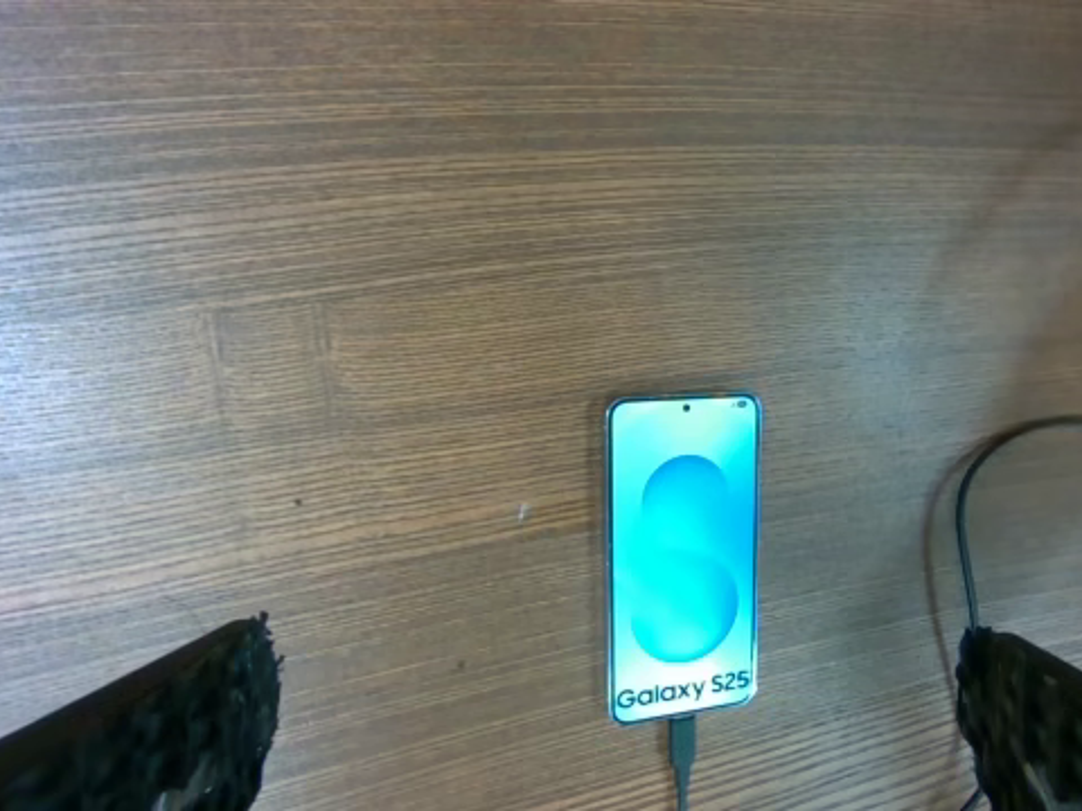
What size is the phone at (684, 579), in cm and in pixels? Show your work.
Actual span ~ 14.3 cm
Edges: (684, 397), (684, 713)
Span in pixels = 713 - 397 = 316 px
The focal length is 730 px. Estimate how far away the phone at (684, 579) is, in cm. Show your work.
Distance from the camera = focal length * actual span / span in pixels = 730 * 14.3 / 316 = 33.0 cm
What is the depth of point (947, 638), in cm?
38.5
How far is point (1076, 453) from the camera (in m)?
0.40
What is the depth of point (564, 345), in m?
0.30
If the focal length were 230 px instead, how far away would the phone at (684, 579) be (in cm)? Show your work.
Distance from the camera = focal length * actual span / span in pixels = 230 * 14.3 / 316 = 10.4 cm
